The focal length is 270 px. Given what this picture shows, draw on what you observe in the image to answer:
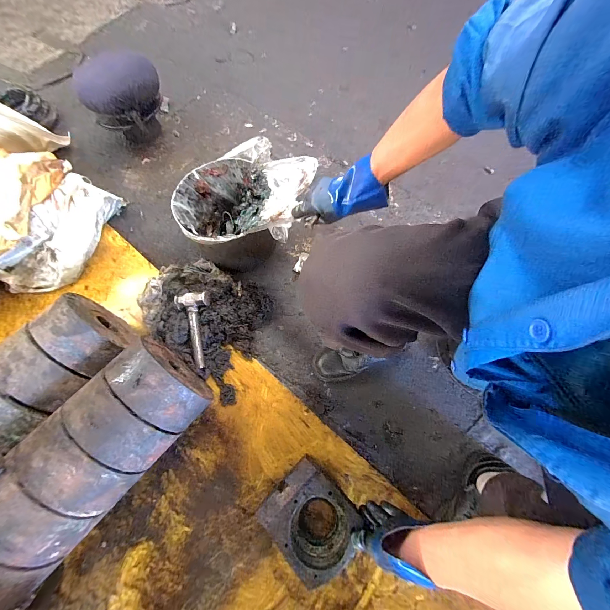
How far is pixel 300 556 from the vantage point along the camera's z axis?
0.499 m

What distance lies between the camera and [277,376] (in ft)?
2.321

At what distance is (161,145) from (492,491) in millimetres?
1445

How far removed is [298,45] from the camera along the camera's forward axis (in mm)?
1399

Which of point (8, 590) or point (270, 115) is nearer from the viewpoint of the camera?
point (8, 590)

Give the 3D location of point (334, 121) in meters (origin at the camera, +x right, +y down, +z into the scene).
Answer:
(0.116, -0.736, 1.064)

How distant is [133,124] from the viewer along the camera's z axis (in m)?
0.965

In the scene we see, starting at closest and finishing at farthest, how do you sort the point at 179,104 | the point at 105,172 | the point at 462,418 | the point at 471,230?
the point at 471,230
the point at 462,418
the point at 105,172
the point at 179,104

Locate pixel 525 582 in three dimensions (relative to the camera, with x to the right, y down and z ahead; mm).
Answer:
(227, 286, 274)

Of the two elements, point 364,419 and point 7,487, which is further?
point 364,419

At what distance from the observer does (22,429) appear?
20.39 inches

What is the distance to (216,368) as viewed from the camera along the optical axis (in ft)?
2.334

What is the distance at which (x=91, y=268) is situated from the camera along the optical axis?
2.735 feet

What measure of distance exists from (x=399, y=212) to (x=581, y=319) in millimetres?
789

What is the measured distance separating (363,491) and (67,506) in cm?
55.0

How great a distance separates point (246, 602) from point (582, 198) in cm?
78.9

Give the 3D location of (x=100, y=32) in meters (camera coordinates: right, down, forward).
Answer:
(-1.015, -1.352, 1.318)

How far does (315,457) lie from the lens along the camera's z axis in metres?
0.621

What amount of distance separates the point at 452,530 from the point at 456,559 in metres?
0.033

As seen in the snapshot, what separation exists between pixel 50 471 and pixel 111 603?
0.325m

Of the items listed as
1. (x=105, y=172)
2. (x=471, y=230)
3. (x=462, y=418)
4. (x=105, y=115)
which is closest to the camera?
(x=471, y=230)

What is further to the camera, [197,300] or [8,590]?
[197,300]

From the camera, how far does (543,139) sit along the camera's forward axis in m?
0.263
